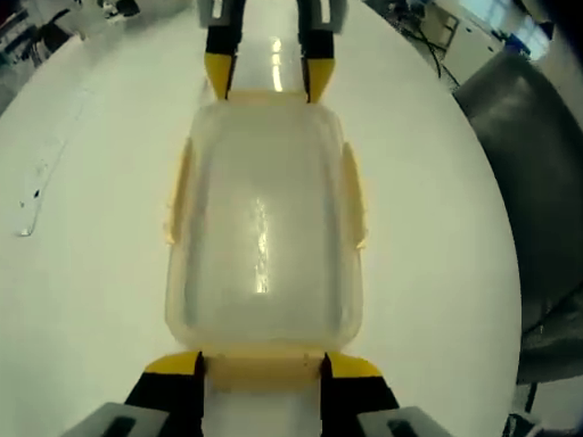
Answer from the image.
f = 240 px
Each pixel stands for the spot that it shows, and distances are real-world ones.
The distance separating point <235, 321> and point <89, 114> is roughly 348 mm.
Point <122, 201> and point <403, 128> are 301 mm apart.
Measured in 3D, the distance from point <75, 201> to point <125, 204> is 75 mm.
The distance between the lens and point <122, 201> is 177 mm.
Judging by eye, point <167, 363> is 78 mm from the camera.
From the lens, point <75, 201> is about 173 mm away.
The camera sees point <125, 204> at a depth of 176 mm.
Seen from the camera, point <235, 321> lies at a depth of 111 mm.
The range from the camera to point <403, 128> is 242 mm.
